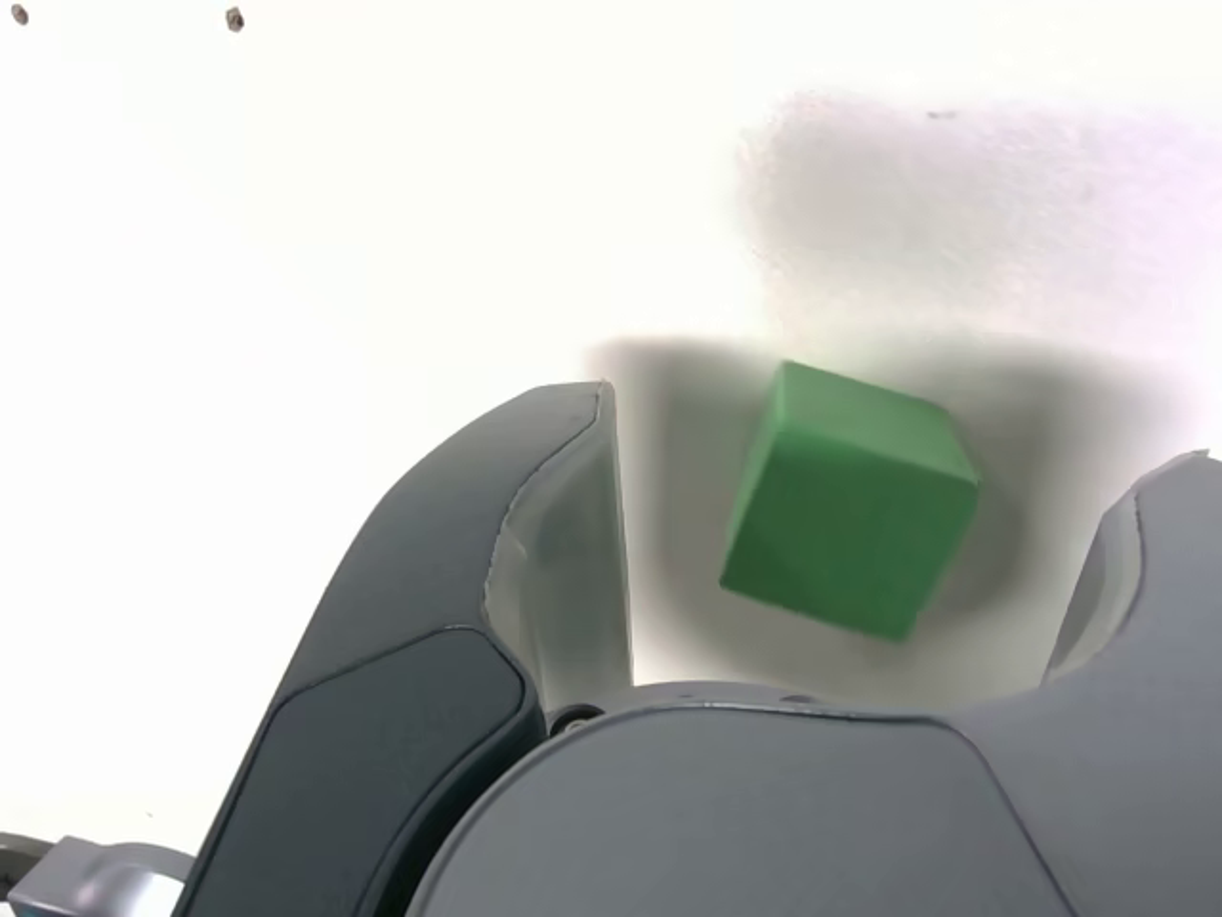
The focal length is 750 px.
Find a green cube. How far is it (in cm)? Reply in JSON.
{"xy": [846, 503], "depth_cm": 14.4}
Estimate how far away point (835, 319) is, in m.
0.17
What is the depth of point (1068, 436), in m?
0.17
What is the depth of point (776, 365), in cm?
17.5
